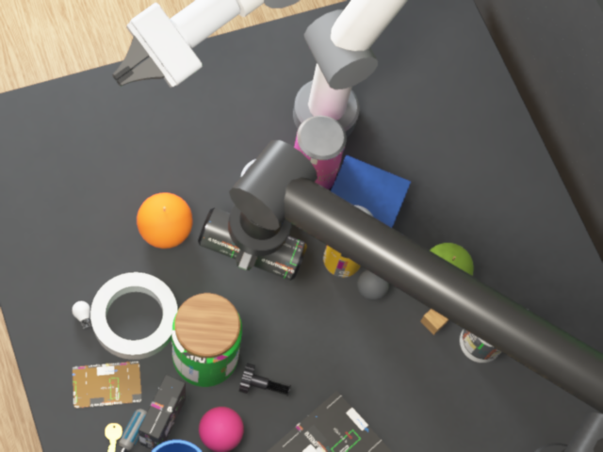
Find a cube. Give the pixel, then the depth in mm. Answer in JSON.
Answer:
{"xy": [433, 321], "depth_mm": 1530}

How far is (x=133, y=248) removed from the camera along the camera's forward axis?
61.29 inches

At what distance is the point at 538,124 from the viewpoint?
1787mm

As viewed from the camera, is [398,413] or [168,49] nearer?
[168,49]

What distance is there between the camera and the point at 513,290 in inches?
62.46

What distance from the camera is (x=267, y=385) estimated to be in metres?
1.48

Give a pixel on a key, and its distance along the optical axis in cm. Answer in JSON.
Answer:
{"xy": [113, 435], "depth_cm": 145.4}

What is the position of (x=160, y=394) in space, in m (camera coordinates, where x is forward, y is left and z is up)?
(1.394, 0.172, -0.205)

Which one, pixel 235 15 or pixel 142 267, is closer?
pixel 235 15

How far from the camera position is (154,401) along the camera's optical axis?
139.0 centimetres

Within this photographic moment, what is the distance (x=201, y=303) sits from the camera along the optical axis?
4.550 ft

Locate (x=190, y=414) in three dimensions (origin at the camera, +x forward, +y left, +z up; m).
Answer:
(1.477, 0.143, -0.244)

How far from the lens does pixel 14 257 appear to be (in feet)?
5.04

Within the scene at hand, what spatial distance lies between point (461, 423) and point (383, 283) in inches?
8.27

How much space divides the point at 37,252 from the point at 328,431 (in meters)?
0.46

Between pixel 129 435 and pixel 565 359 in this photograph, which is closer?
pixel 565 359

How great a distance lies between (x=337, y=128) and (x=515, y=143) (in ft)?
1.01

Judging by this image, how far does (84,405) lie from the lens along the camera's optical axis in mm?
1467

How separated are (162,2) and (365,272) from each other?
3.751 ft
